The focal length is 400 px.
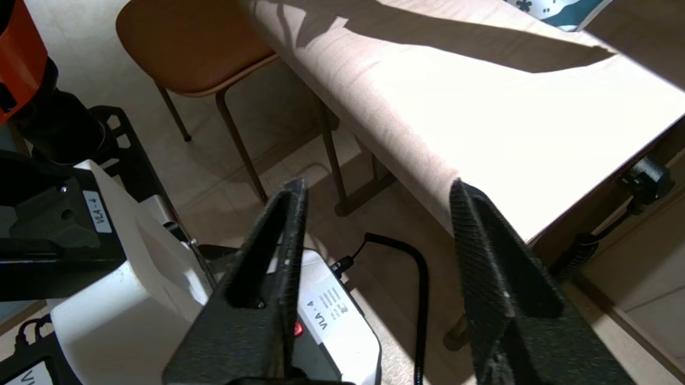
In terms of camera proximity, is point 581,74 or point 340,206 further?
point 340,206

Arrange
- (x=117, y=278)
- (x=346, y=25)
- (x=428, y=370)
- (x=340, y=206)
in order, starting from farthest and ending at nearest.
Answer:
(x=340, y=206) > (x=428, y=370) > (x=346, y=25) > (x=117, y=278)

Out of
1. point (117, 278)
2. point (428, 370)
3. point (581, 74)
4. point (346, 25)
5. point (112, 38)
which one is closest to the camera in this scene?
point (117, 278)

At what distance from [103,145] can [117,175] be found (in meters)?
0.051

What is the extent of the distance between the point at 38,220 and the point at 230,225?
3.164 feet

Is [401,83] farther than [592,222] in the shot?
No

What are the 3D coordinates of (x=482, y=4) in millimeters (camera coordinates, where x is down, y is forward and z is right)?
(-193, 413, 143)

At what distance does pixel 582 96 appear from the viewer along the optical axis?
0.344 metres

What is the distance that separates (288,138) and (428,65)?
3.233ft

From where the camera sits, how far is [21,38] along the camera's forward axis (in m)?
0.468

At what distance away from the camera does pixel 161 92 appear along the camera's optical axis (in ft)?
4.206

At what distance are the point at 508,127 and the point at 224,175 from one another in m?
1.110

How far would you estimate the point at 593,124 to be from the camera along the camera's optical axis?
0.329 m

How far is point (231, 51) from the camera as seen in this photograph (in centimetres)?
84.9

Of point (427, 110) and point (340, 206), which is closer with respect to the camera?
point (427, 110)

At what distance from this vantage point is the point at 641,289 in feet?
2.611

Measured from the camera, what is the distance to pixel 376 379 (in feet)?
2.413

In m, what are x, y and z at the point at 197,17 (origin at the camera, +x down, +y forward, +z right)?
(-0.397, 0.921, -0.328)

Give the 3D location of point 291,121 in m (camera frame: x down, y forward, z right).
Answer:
(-0.239, 1.364, -0.172)

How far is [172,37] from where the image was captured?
90.7cm

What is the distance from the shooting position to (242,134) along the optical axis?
1376 mm

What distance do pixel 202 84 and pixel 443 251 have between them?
71.4 centimetres

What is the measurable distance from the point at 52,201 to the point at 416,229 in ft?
3.044
